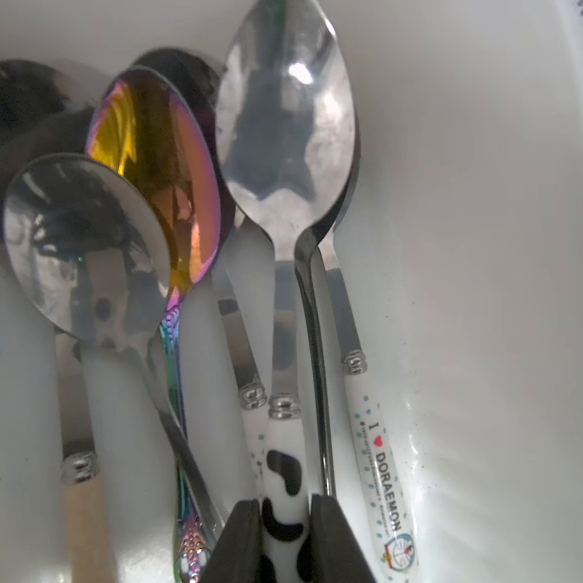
the wooden-handled steel spoon at (89, 511) depth: 99 mm
TCP to the iridescent gold-purple spoon at (154, 172) along tool axis: 41 mm
end effector tip to the white-handled spoon printed DORAEMON at (379, 475) distance: 54 mm
